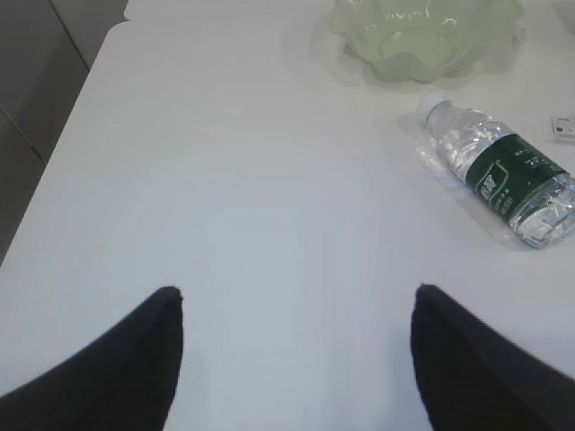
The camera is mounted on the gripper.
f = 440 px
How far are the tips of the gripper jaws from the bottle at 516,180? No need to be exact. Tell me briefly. The gap between the jaw tips and the bottle at 516,180 is about 30 centimeters.
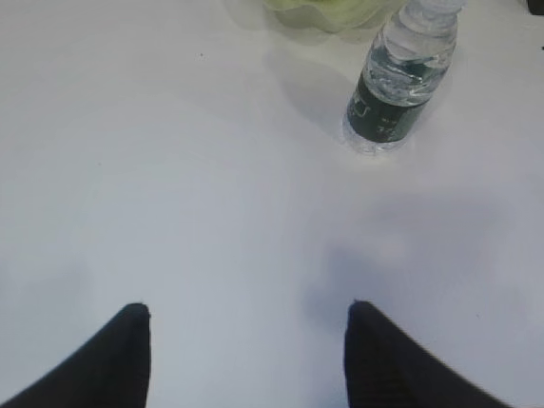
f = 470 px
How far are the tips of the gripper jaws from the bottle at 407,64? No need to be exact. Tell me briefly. The gap between the jaw tips and the bottle at 407,64 is about 27 centimeters.
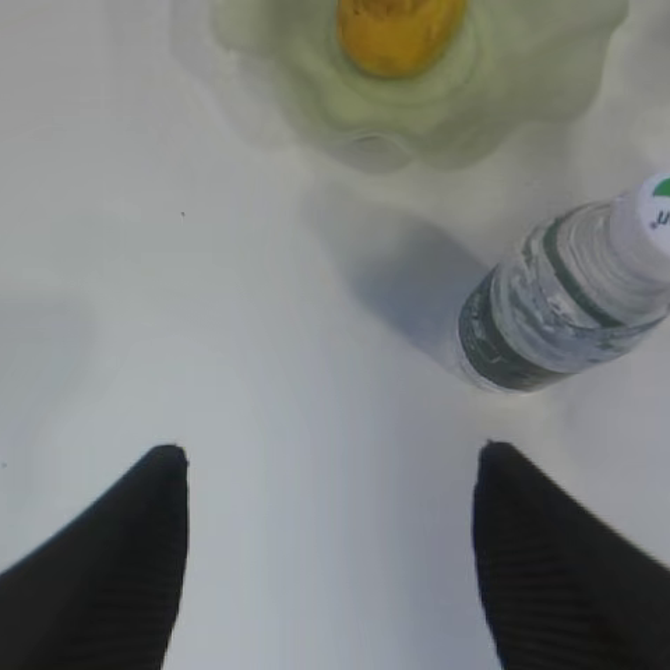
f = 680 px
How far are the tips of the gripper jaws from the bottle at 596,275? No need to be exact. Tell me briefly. The gap between the jaw tips and the bottle at 596,275 is about 15 centimeters.
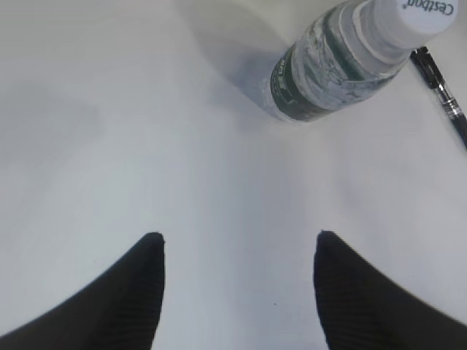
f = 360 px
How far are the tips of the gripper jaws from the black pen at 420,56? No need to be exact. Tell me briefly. The gap between the jaw tips and the black pen at 420,56 is about 31 centimeters.
